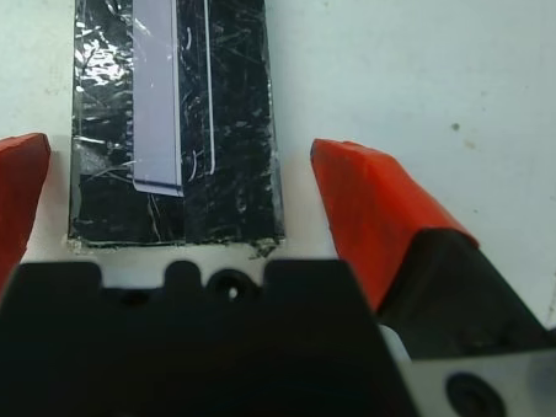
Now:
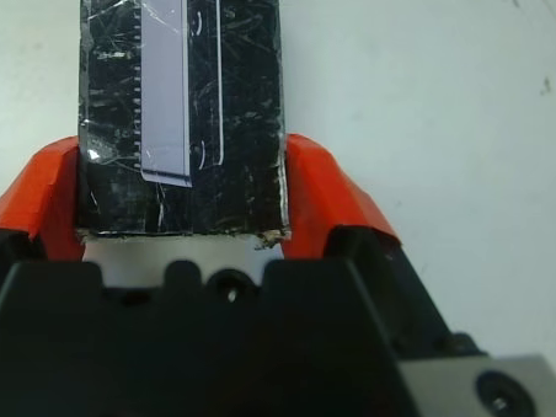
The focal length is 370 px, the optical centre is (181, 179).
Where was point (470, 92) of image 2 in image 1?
out of view
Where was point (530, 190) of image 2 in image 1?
out of view
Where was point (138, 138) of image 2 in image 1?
moved
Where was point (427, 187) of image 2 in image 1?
out of view
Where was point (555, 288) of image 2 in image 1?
[549, 23]
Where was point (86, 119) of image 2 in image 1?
moved
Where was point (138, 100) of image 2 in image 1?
moved
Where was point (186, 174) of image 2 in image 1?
moved
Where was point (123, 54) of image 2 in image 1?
moved
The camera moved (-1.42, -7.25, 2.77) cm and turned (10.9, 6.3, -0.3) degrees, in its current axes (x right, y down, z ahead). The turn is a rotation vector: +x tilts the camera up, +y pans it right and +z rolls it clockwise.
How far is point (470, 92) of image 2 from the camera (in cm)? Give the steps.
In image 1: out of view, so can't triangulate
Estimated depth ~ 16.3 cm
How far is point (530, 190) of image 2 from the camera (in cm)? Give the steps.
In image 1: out of view, so can't triangulate
Estimated depth ~ 15.0 cm
